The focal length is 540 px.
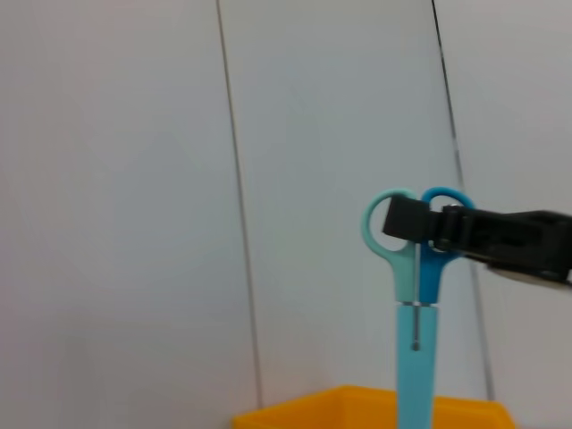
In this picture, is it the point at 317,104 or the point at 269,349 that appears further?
the point at 317,104

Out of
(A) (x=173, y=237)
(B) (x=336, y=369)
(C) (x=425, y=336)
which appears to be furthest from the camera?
(B) (x=336, y=369)

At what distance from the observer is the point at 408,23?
0.778 m

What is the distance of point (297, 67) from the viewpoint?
0.619 meters

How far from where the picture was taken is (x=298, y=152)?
0.600 meters

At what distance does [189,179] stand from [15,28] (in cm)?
18.3

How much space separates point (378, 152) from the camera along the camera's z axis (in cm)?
69.1

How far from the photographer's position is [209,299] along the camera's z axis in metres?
0.497

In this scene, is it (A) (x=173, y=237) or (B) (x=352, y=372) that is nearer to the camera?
(A) (x=173, y=237)

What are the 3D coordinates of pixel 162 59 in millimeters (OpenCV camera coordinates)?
(-108, -145, 504)

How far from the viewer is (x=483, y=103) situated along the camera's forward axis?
772 millimetres

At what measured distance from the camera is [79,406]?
411 mm

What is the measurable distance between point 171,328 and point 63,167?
160 millimetres

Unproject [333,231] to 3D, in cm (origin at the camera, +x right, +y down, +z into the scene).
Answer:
(6.2, 1.8, 61.7)

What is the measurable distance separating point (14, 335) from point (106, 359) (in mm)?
71

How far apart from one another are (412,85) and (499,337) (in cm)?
37.1

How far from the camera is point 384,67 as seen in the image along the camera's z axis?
2.380 feet
